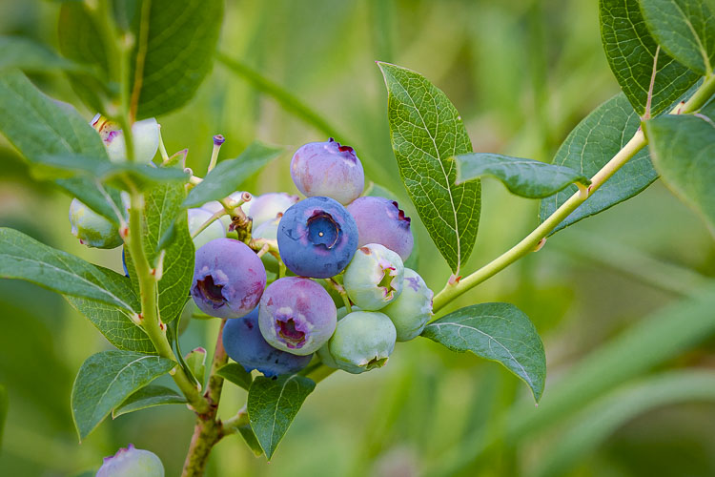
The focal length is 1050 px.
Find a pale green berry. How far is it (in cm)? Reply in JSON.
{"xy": [361, 342], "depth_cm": 16.4}
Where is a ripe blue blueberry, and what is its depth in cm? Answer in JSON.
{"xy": [258, 348], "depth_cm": 16.9}
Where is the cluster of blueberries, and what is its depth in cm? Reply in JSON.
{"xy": [316, 254], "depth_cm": 16.1}
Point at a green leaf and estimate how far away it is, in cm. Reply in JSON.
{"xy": [431, 163], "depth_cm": 18.0}
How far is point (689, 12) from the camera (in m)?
0.160
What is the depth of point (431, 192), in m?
0.182
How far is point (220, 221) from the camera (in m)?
0.176
